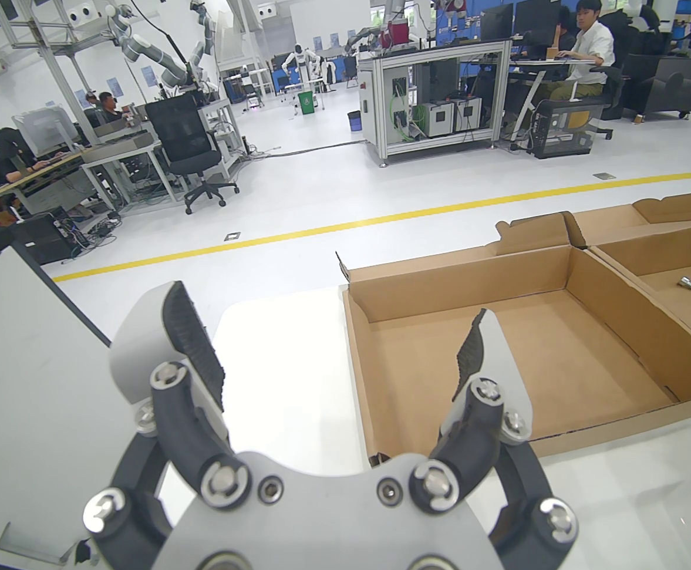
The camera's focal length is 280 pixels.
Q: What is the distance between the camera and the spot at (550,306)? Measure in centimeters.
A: 38.6
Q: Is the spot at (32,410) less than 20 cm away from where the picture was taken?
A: No.
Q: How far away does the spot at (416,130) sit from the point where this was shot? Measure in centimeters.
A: 310.9
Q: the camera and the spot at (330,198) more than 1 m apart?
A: Yes.
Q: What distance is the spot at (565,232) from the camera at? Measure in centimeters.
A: 40.0
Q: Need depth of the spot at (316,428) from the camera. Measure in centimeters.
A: 31.1
